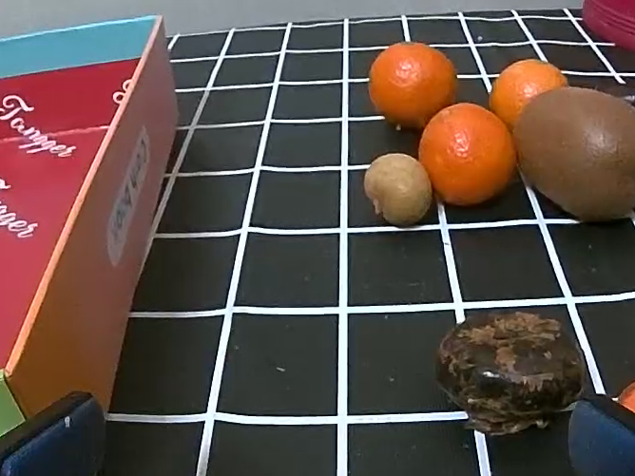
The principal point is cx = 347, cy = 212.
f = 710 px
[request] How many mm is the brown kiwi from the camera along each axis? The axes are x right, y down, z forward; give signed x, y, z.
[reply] (94, -28, 254)
